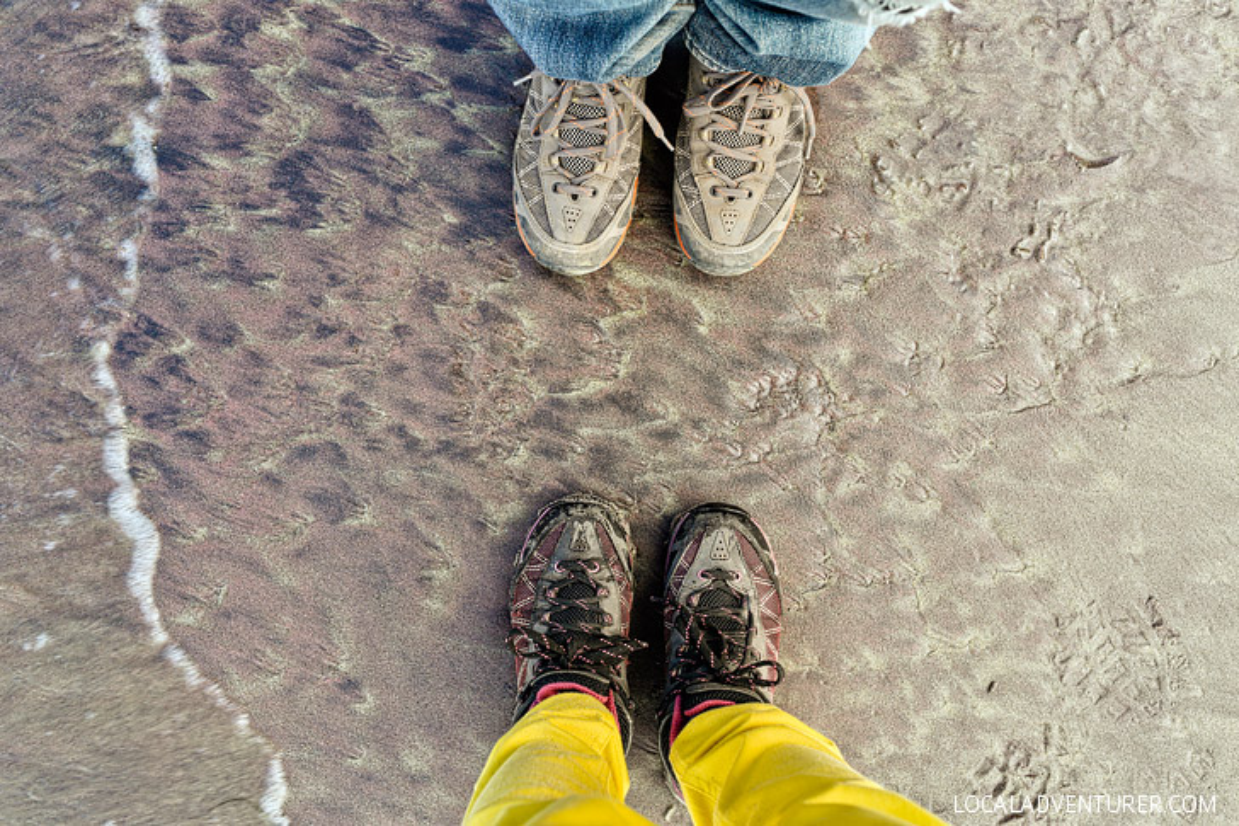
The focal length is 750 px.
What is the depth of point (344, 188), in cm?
66.4
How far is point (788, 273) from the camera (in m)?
0.663
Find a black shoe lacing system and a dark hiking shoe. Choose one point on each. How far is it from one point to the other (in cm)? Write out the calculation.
Black shoe lacing system: pixel (574, 627), depth ≈ 63.3 cm
Dark hiking shoe: pixel (717, 620), depth ≈ 63.2 cm
Gap across the image ≈ 12.0 cm
Depth gap = 63.3 − 63.2 = 0.1 cm
Total distance = √(gap across the image² + depth gap²) = √(12.0² + 0.1²) = 12.0 cm
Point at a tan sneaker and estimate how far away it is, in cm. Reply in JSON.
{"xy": [737, 167], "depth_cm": 62.9}
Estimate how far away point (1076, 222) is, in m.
0.664
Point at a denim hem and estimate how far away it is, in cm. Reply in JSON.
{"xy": [768, 65], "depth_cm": 55.9}
